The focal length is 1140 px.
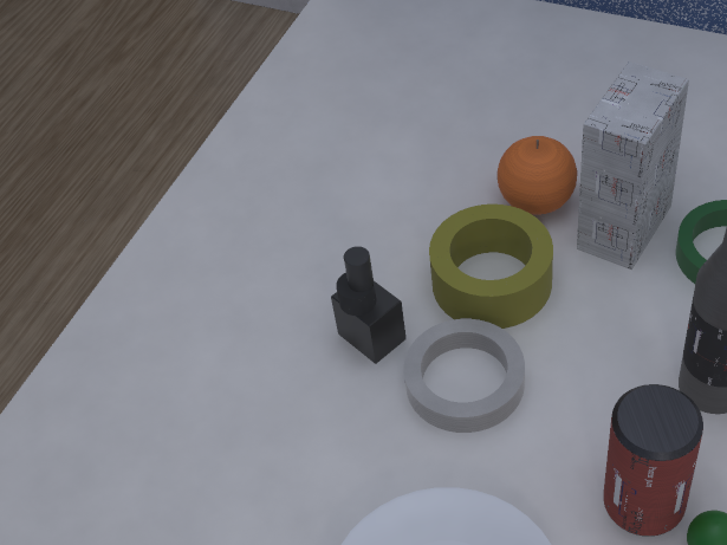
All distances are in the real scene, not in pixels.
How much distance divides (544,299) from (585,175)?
4.77 inches

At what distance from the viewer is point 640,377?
0.990 meters

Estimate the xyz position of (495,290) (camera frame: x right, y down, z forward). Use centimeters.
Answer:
(11.8, 1.6, 101.0)

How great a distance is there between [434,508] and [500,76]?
0.555 meters

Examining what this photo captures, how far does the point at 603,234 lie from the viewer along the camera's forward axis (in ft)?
3.469

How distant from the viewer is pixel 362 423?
99.1 cm

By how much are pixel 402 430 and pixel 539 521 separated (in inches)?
5.68

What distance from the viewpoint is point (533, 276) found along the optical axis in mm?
1016

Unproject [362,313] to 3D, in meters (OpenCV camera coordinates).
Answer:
(-0.001, 0.036, 0.995)

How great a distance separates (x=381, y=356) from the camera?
3.377 ft

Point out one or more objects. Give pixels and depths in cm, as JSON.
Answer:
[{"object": "cylinder", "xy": [358, 268], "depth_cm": 95.9}, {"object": "box", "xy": [630, 163], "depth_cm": 97.4}]

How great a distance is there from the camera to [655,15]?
1303 mm

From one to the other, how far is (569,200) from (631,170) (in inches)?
6.40

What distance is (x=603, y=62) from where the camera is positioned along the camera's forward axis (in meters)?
1.272

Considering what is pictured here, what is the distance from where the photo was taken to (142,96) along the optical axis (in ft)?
7.961

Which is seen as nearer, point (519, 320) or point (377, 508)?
point (377, 508)
